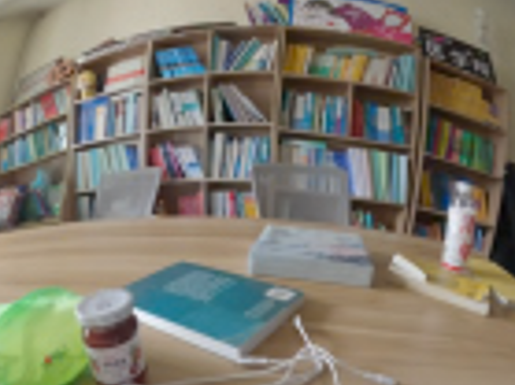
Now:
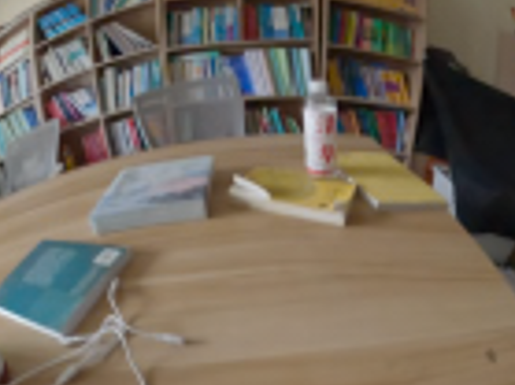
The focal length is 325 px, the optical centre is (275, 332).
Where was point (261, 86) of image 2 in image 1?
[360, 188]
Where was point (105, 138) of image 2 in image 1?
[203, 205]
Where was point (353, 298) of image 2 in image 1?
out of view
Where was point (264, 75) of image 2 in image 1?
[365, 177]
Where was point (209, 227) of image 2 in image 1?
[373, 295]
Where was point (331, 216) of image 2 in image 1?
[477, 305]
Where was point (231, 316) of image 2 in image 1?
[428, 371]
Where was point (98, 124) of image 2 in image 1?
[198, 187]
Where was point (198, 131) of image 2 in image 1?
[305, 218]
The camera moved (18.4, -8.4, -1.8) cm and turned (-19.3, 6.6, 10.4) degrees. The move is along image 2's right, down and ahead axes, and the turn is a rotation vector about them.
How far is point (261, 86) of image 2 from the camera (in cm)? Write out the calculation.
In image 1: (360, 188)
Lens distortion: too large to triangulate
Estimated depth ≈ 136.4 cm
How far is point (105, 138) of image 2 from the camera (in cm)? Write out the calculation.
In image 1: (203, 205)
Lens distortion: too large to triangulate
Estimated depth ≈ 141.8 cm
